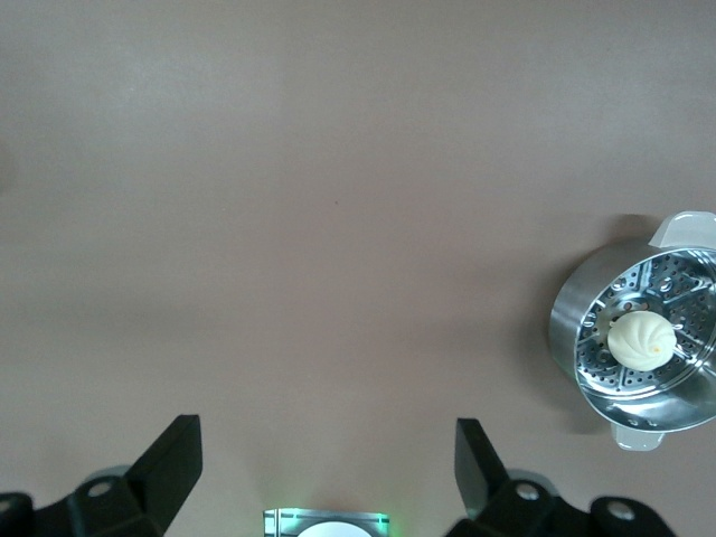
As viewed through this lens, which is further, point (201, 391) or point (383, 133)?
point (201, 391)

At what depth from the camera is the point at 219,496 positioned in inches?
26.28

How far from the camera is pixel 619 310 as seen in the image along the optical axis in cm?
58.2

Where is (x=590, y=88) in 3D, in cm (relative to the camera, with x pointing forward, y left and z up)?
(51.0, -27.2, 21.6)

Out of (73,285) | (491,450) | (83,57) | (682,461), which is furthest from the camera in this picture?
(682,461)

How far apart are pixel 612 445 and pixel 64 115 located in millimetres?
869

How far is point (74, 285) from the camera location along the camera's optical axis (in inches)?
22.73

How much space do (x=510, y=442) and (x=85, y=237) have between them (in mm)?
658

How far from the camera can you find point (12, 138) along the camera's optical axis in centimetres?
52.7

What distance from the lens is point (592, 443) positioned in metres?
0.638

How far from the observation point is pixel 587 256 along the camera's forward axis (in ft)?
1.849

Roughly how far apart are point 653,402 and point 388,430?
368 mm

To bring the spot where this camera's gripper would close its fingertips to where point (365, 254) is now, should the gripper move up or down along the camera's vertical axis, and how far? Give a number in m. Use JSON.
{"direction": "up", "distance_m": 0.080}

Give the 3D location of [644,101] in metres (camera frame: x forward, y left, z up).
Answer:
(0.513, -0.340, 0.202)

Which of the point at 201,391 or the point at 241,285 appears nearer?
the point at 241,285

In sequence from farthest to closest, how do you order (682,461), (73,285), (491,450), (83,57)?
(682,461), (73,285), (83,57), (491,450)

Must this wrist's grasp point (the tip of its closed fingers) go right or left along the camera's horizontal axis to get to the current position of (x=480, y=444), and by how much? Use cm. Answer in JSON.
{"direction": "right", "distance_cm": 4.7}

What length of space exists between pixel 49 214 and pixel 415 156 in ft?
1.551

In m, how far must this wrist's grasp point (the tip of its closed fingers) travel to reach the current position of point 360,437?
0.510

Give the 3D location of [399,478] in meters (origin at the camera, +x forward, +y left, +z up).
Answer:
(0.656, -0.059, -0.317)

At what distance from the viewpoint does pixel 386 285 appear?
0.575 metres

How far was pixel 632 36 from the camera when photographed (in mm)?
495

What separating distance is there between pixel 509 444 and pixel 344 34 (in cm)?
60.1

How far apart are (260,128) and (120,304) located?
30.6 cm

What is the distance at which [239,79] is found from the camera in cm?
50.8

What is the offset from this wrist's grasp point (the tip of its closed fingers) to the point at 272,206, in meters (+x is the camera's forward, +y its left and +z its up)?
(0.383, 0.101, 0.140)

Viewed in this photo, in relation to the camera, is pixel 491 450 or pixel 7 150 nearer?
pixel 491 450
